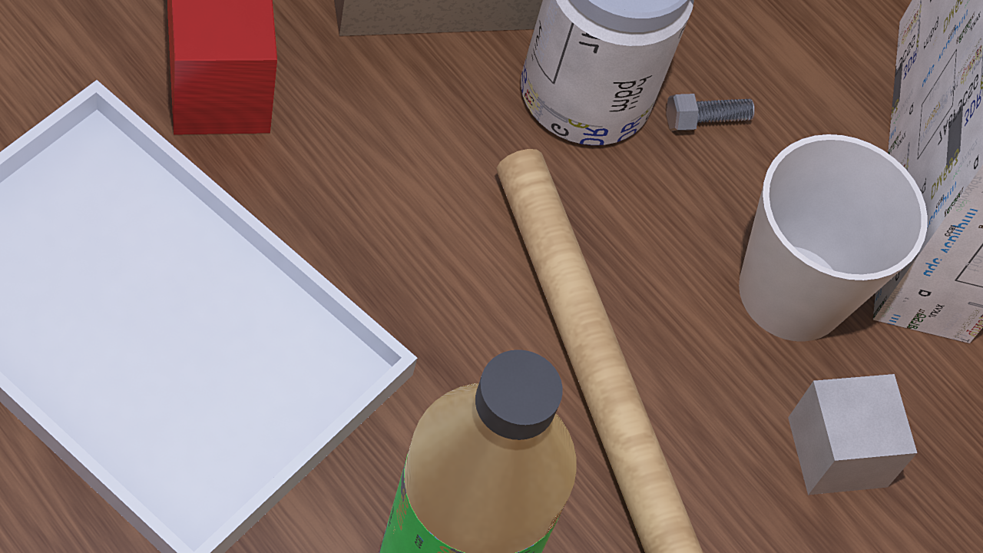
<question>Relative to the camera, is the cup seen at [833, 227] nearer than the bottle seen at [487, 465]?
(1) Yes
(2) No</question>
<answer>2</answer>
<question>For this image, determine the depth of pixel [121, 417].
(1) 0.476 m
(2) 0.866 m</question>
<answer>2</answer>
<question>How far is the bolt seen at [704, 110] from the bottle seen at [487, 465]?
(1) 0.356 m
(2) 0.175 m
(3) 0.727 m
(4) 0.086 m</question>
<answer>1</answer>
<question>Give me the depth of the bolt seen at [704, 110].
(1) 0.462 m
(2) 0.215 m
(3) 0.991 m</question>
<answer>3</answer>
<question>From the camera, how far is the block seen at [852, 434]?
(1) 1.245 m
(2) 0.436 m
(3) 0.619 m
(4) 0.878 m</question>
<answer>4</answer>
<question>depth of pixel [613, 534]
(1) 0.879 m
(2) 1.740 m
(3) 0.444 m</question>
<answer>1</answer>
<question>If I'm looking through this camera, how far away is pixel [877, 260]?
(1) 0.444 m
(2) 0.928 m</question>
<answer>2</answer>
